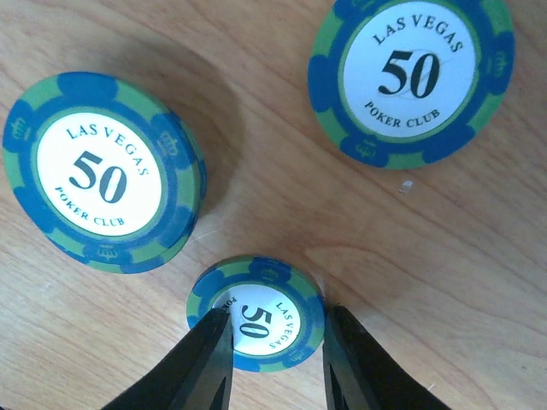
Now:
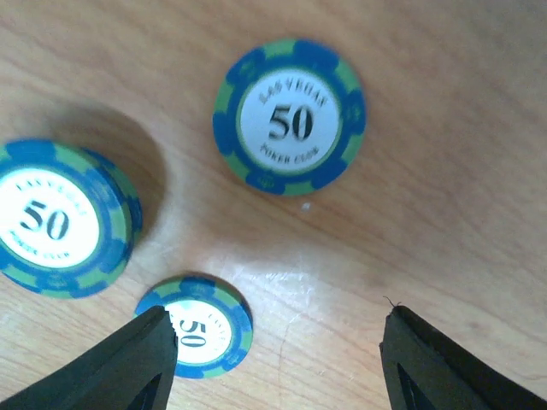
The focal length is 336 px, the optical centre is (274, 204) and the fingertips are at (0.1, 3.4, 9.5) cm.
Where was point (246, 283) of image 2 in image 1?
[323, 271]
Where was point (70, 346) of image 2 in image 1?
[112, 323]
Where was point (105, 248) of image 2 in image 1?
[166, 217]
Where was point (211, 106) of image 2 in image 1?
[308, 47]
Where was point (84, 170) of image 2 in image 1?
[150, 116]
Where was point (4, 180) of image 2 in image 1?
[54, 124]
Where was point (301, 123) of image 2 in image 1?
[423, 75]
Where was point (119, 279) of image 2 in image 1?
[176, 255]
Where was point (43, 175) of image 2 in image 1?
[100, 120]
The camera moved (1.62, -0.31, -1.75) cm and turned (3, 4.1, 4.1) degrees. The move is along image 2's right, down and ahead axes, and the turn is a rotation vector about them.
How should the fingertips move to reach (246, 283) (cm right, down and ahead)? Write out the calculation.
In image 1: (323, 271)
Lens distortion: small
Without the rotation = (323, 271) rotated by (-3, -4.1, -4.1) degrees = (304, 286)
Shift in x = 304 - 246 = 58 px
Pixels from centre = 304 - 274 = 30 px
Depth = (focal length * move right - pixels from centre * move ahead) / shift = (336 * 1.62 - 30 * (-1.75)) / 58 = (544.32 - (-52.5)) / 58 = 596.82 / 58 = 10.3 cm
Right of the camera = (x - centre x) * depth / focal length = (246 - 274) * 10.3 / 336 = -0.9 cm
Down from the camera = (y - centre y) * depth / focal length = (283 - 204) * 10.3 / 336 = 2.4 cm
From the fingertips = (right, down, depth) - fingertips = (-0.9, 2.4, 10.3) - (0.1, 3.4, 9.5) = (-1.0, -1.0, 0.8) cm
Between the fingers? maybe
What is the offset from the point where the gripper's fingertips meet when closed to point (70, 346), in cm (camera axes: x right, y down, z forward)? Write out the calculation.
In image 1: (112, 323)
Lens distortion: small
Without the rotation = (112, 323) rotated by (-3, -4.1, -4.1) degrees = (88, 361)
Shift in x = 88 - 70 = 18 px
Pixels from centre = 88 - 274 = -186 px
Depth = (focal length * move right - pixels from centre * move ahead) / shift = (336 * 1.62 - (-186) * (-1.75)) / 18 = (544.32 - 325.5) / 18 = 218.82 / 18 = 12.2 cm
Right of the camera = (x - centre x) * depth / focal length = (70 - 274) * 12.2 / 336 = -7.4 cm
Down from the camera = (y - centre y) * depth / focal length = (346 - 204) * 12.2 / 336 = 5.2 cm
From the fingertips = (right, down, depth) - fingertips = (-7.4, 5.2, 12.2) - (0.1, 3.4, 9.5) = (-7.5, 1.8, 2.7) cm
Between the fingers? no
